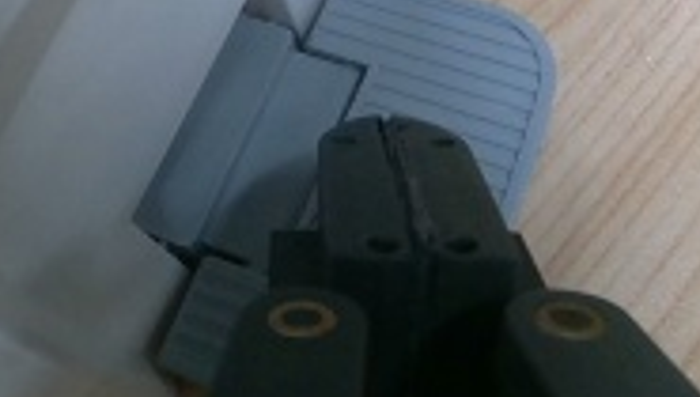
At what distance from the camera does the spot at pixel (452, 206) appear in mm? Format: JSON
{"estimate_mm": 82}

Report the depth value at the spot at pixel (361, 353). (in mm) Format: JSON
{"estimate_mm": 65}

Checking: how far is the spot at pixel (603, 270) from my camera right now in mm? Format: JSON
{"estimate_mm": 119}

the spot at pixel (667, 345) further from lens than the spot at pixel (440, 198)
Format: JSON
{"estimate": true}

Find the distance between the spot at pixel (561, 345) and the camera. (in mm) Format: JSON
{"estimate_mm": 68}

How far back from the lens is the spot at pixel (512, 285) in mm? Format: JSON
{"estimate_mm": 76}

